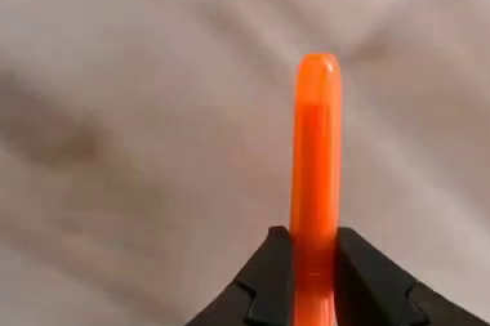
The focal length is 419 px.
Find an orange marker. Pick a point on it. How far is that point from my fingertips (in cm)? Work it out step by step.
Where the fingertips would meet: pixel (316, 244), depth ~ 10.9 cm
Orange marker: pixel (315, 186), depth ~ 9.4 cm
Forward = object depth - fingertip depth = 9.4 - 10.9 = -1.5 cm
Right of the fingertips ~ -0.2 cm
Down from the fingertips ~ -1.6 cm
Distance = sqrt(forward**2 + right**2 + down**2) = sqrt((-1.5)**2 + (-0.2)**2 + (-1.6)**2) = 2.2 cm
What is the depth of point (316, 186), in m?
0.094
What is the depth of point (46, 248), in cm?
11.4
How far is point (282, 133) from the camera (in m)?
0.130
